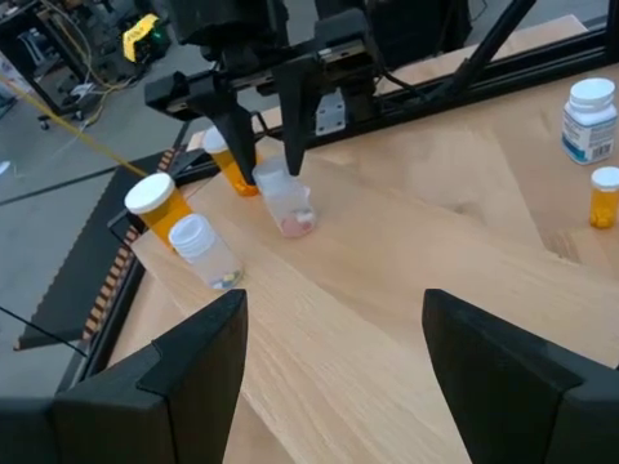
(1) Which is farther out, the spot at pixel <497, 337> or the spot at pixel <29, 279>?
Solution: The spot at pixel <29, 279>.
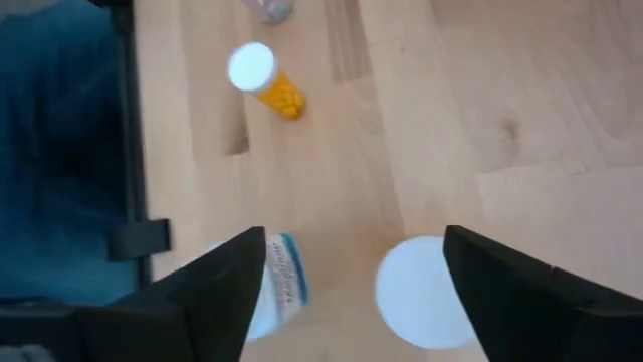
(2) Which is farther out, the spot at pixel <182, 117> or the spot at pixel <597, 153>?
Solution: The spot at pixel <182, 117>.
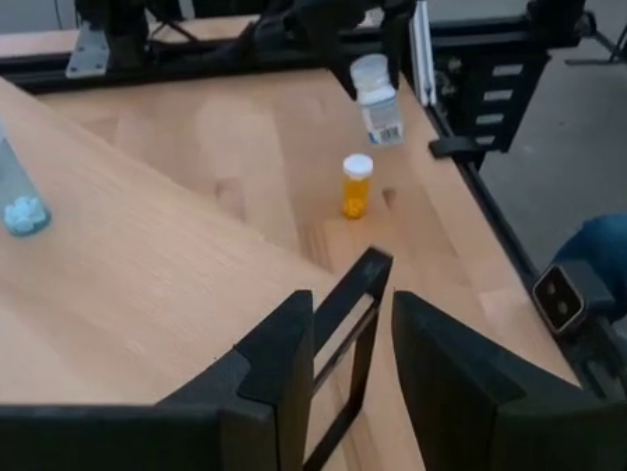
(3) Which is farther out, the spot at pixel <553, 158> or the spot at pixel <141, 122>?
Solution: The spot at pixel <553, 158>.
